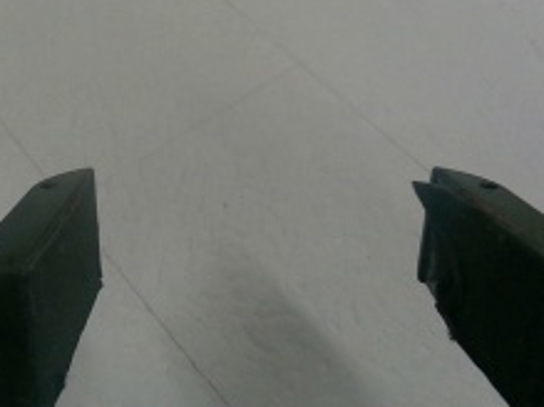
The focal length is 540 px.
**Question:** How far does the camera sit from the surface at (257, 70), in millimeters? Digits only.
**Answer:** 179

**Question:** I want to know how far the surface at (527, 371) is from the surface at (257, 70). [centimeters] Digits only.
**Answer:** 12.7

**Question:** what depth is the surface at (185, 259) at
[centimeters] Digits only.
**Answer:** 13.8

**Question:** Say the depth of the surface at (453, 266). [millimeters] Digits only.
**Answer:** 93

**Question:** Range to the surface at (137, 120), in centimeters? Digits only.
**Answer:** 15.8

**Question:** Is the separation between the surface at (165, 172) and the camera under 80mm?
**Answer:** No

